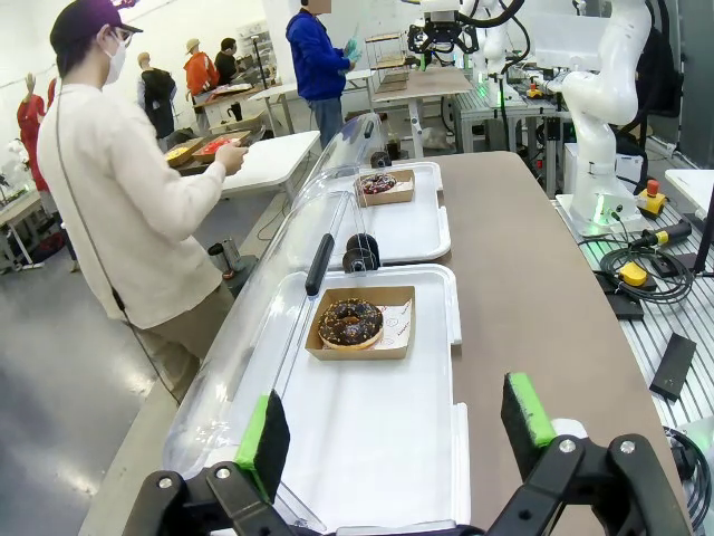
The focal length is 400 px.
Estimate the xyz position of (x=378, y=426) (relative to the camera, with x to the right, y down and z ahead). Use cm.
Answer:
(2.6, 17.7, 44.9)

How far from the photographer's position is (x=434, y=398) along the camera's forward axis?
46.6 centimetres

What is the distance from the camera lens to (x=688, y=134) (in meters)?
2.669

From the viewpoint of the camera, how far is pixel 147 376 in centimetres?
182.4

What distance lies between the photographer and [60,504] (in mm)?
1205

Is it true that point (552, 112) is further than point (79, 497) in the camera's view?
Yes

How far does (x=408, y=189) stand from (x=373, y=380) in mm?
545

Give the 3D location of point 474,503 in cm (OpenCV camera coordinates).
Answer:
(11.9, 23.1, 35.2)

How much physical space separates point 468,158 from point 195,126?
364.7 cm

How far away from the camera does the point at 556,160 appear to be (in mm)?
2289

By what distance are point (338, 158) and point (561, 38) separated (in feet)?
7.012

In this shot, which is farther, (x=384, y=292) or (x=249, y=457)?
(x=384, y=292)

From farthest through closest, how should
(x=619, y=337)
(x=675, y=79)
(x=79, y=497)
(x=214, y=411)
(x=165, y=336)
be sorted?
(x=675, y=79) > (x=79, y=497) > (x=165, y=336) > (x=619, y=337) > (x=214, y=411)

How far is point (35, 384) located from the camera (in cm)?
184.5

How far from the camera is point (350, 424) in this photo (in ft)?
1.502

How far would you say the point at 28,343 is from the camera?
7.245 feet

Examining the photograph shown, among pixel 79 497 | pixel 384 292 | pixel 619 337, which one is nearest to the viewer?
pixel 619 337

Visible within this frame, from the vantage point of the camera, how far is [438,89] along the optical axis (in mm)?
2118

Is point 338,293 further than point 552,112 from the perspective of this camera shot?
No

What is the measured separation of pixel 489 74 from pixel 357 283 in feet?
7.497

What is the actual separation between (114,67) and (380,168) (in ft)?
2.333

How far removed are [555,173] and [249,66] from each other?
3333 millimetres

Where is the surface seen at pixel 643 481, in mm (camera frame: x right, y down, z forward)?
(75, 54, 76)
